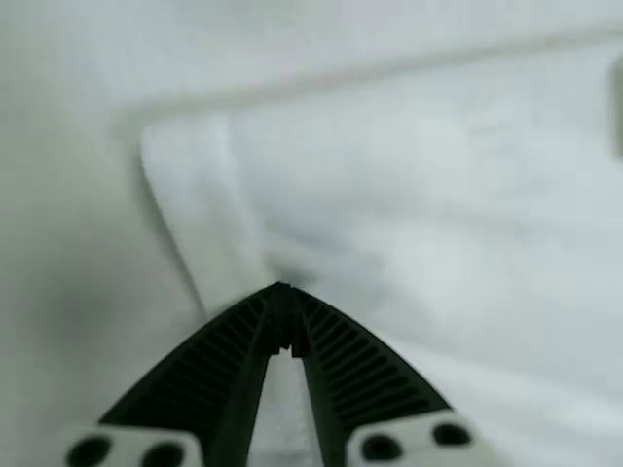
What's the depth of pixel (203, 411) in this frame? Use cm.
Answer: 8.5 cm.
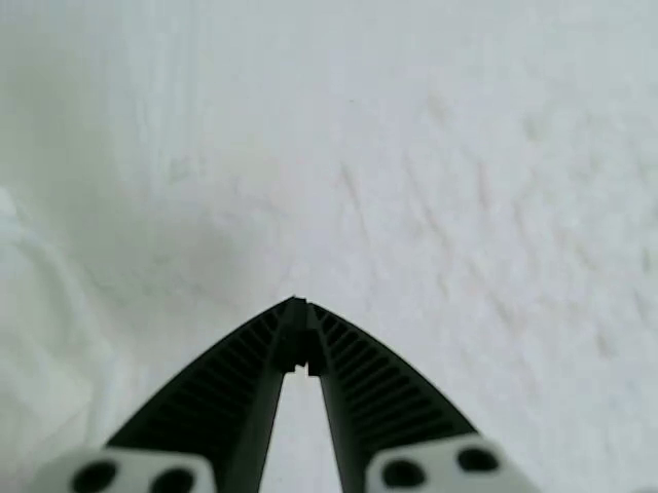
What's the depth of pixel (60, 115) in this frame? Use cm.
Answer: 17.8 cm.
